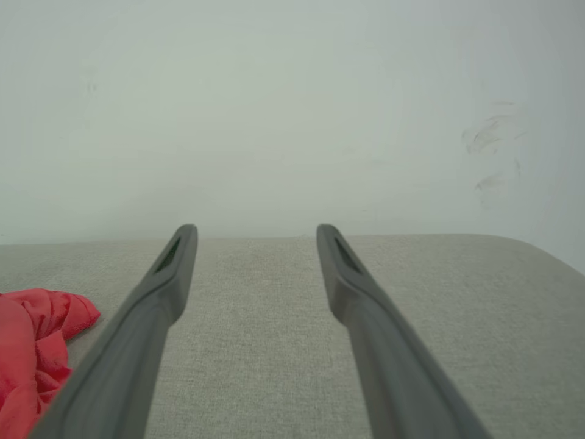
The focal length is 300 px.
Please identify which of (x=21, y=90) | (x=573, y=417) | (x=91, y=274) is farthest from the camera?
(x=21, y=90)

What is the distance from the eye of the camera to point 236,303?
12.30 inches

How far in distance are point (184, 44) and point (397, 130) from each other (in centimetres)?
42.5

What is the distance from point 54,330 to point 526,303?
467 millimetres

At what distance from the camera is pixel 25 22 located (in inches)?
18.91

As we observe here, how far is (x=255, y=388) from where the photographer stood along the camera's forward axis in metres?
0.227

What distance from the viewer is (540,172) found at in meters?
0.620

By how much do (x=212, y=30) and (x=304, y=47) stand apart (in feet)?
0.542

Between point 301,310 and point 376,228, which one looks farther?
point 376,228

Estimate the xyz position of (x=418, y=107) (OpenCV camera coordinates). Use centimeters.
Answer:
(22.7, -20.5, 56.5)

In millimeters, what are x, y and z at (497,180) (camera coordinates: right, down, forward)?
(401, -76, 626)

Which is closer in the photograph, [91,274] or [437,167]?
[91,274]

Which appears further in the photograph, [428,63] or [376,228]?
[376,228]

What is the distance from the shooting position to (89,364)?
2.19 inches

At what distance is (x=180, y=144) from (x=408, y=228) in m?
0.512

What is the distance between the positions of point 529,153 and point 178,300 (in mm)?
725

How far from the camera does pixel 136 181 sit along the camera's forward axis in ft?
2.014

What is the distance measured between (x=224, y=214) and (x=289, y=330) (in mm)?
412

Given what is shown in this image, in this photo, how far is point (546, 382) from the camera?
245mm

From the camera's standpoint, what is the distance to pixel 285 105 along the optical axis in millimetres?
559

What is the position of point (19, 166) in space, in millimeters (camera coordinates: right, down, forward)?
(-631, -122, 596)

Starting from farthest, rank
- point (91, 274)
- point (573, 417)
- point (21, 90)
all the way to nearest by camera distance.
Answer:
point (21, 90), point (91, 274), point (573, 417)

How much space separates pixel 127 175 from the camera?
0.608 meters
